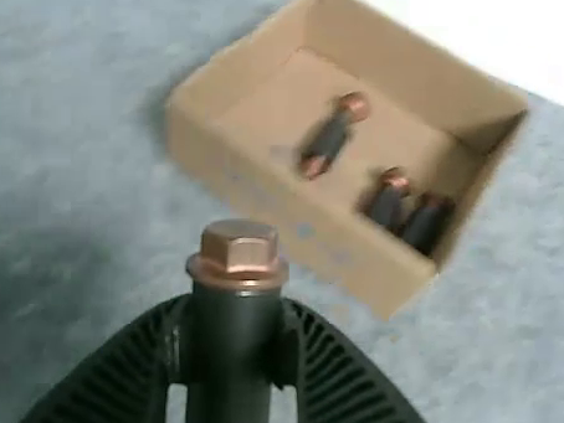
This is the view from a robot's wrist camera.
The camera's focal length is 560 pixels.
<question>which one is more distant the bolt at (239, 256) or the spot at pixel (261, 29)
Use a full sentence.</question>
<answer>Comparing the bolt at (239, 256) with the spot at pixel (261, 29), the object at greater depth is the spot at pixel (261, 29).</answer>
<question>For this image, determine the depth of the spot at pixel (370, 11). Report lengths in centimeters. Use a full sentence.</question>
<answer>Seen from the camera, the spot at pixel (370, 11) lies at a depth of 34.7 centimetres.</answer>
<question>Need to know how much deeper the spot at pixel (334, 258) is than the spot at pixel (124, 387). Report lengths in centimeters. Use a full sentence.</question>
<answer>Along the depth axis, the spot at pixel (334, 258) lies beyond the spot at pixel (124, 387) by 18.5 centimetres.</answer>
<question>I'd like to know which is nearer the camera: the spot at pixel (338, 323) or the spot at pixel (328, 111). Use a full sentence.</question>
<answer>Comparing how far the spot at pixel (338, 323) and the spot at pixel (328, 111) are from the camera, the nearer is the spot at pixel (338, 323).</answer>
